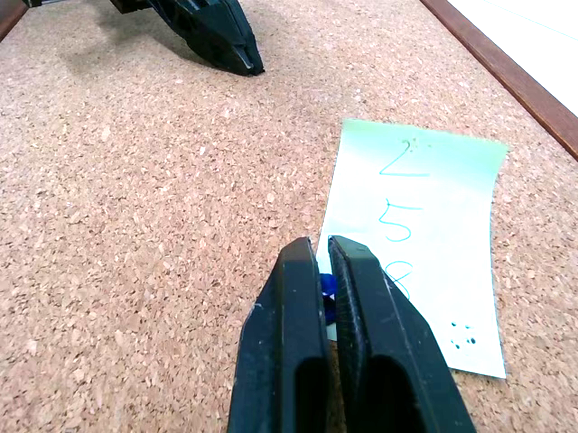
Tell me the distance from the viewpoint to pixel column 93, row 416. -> ~0.079 meters
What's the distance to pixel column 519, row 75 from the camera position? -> ~0.184 meters
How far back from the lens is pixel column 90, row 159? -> ~0.131 meters
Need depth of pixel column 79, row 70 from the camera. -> ~0.170 meters
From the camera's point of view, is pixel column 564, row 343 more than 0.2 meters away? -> nope
